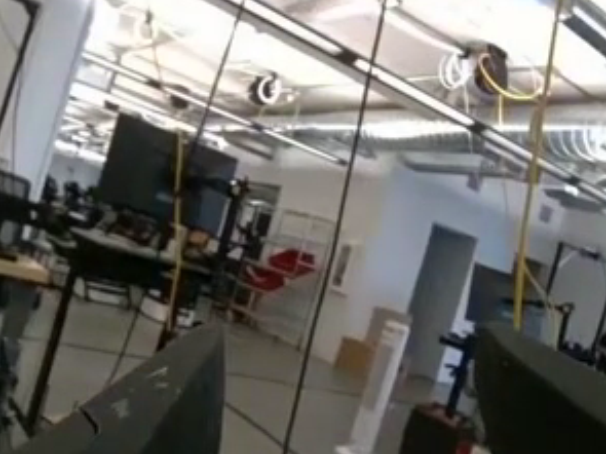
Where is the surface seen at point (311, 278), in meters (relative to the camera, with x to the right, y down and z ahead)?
(0.063, 0.432, 5.562)

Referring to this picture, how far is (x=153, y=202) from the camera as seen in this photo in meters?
2.648

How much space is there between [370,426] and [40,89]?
2739 mm

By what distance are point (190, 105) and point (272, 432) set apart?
2447mm

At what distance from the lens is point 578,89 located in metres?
4.823

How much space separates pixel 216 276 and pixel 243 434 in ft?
4.309

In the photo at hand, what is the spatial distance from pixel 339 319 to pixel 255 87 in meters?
2.031

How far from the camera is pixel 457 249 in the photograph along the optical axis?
221.16 inches

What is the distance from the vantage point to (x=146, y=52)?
4779 millimetres

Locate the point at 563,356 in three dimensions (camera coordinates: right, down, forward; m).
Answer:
(0.036, 0.018, 0.091)

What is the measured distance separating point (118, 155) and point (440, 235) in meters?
3.651

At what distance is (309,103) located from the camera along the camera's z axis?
5370mm

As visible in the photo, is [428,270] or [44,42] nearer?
[44,42]

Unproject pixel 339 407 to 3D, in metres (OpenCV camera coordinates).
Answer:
(0.272, 1.354, 4.945)

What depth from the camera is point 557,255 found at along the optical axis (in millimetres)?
5133

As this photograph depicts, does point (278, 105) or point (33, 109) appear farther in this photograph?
point (278, 105)

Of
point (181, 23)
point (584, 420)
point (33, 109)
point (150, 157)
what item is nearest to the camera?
point (584, 420)

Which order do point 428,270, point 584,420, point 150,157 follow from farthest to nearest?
point 428,270, point 150,157, point 584,420

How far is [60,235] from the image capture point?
2.596 m

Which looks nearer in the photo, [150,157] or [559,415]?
[559,415]

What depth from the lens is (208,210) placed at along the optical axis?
9.201 ft

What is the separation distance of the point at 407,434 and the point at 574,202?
2431mm

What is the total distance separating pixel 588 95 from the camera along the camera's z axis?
4833 millimetres
